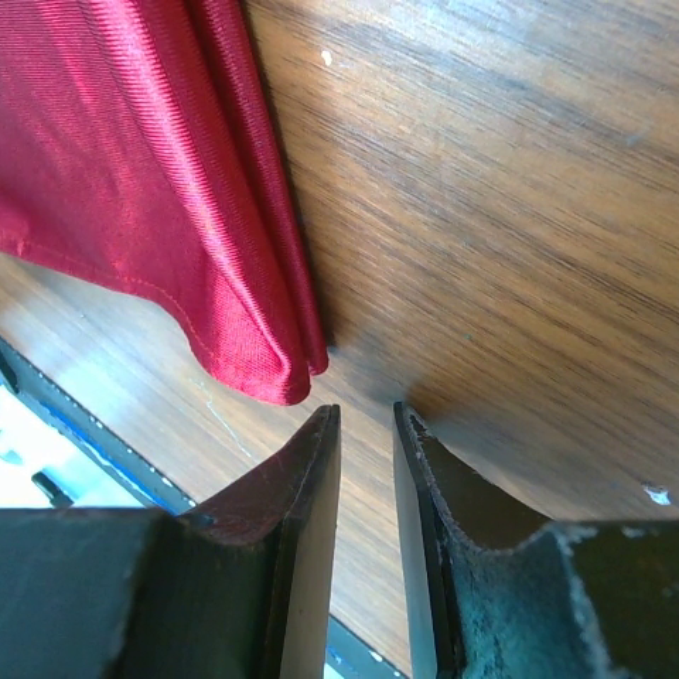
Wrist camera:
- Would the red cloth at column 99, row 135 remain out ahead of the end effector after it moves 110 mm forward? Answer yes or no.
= no
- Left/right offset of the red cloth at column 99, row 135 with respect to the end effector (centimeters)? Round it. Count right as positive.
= -7
